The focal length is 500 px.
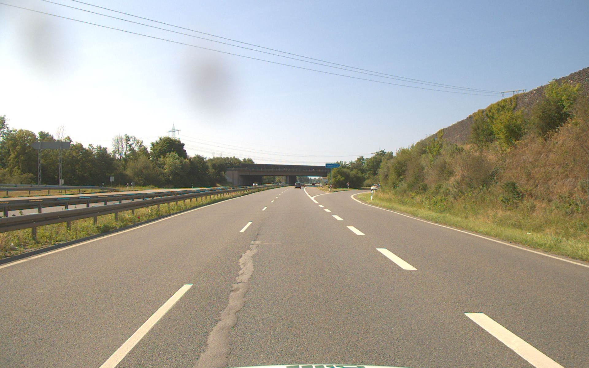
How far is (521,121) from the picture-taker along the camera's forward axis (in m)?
29.1

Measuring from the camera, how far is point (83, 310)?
5911mm

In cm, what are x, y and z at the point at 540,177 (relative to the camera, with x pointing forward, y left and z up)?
(2249, -1094, 16)

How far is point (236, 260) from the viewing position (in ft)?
32.3

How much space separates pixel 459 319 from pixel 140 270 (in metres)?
5.41

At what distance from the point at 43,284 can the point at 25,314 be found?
198 centimetres

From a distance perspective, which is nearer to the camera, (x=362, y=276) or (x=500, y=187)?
(x=362, y=276)

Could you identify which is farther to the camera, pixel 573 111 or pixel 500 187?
pixel 500 187

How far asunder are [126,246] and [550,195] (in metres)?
17.1

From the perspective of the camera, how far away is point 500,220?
21256 mm

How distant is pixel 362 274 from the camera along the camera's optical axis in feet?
28.0

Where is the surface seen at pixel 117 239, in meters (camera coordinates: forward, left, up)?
(13.27, 4.86, -1.49)

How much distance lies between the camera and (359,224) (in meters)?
19.2

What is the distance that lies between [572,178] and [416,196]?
20.1 meters

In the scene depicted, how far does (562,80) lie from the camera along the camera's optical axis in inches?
1082

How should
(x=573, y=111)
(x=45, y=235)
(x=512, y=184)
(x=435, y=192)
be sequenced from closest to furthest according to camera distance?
1. (x=45, y=235)
2. (x=573, y=111)
3. (x=512, y=184)
4. (x=435, y=192)

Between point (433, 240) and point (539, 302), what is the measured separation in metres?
7.65

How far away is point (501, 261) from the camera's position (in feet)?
34.0

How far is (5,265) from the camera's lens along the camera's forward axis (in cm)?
889

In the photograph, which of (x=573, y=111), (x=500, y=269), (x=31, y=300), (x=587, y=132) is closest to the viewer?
(x=31, y=300)

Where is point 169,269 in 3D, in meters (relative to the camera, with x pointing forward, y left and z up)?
(8.69, 2.28, -1.47)

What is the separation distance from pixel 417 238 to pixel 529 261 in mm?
4088

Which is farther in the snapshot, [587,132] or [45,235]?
[587,132]
